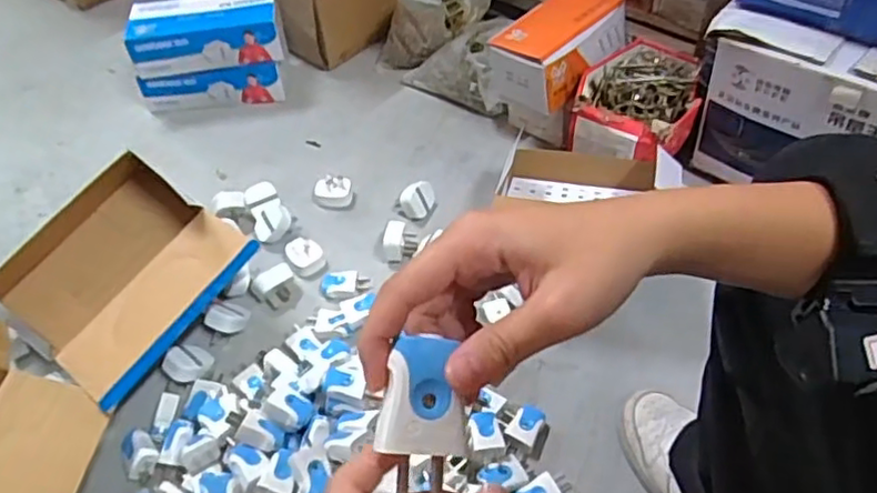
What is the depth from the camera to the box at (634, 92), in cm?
93.4
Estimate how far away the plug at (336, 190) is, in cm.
98.5
